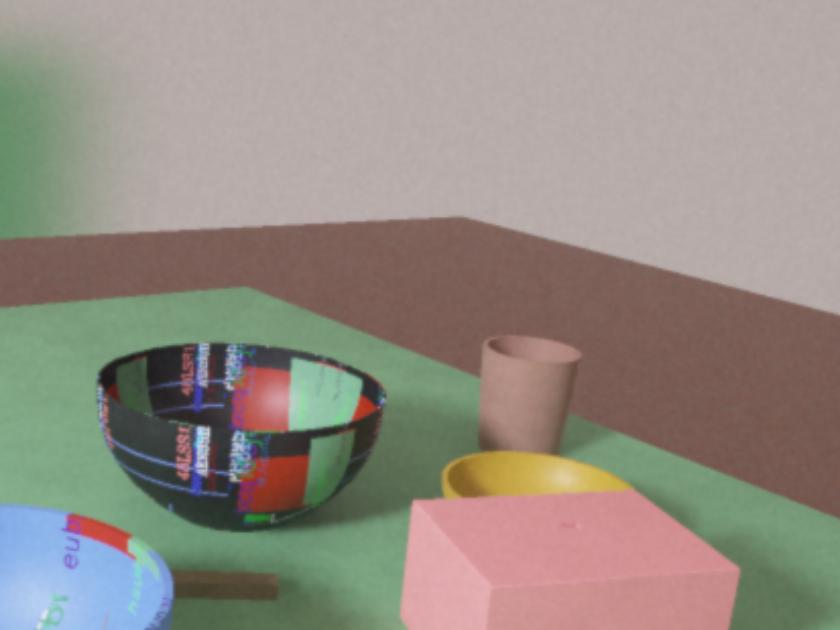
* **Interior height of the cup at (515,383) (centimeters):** 7.2
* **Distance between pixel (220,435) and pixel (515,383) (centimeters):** 27.1
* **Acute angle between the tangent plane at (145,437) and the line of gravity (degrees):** 6
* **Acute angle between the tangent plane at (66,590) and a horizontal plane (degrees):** 67
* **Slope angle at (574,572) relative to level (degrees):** 2
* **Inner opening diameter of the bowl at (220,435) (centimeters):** 16.7
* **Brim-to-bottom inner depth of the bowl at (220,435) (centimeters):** 7.4
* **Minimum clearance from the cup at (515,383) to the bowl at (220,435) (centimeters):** 12.2
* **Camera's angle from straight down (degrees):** 76
